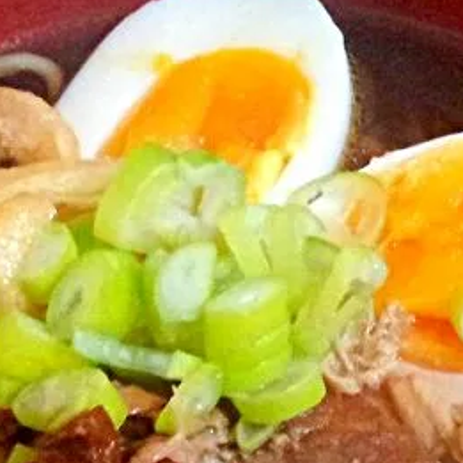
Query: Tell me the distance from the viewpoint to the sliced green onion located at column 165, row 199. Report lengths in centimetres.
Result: 29.6
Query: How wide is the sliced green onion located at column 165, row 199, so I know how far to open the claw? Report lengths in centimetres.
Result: 1.5
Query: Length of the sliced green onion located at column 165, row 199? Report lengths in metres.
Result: 0.021
